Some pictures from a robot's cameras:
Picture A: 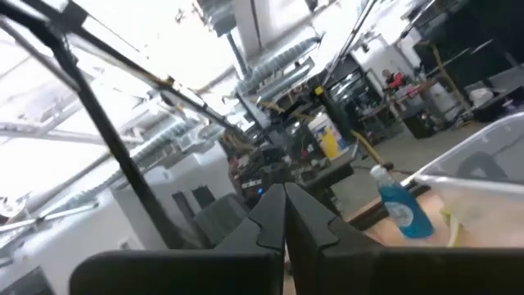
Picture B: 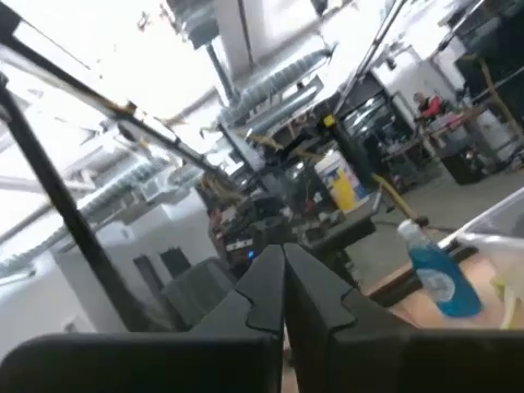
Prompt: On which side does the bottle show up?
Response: Right.

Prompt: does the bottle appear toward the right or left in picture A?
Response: Right.

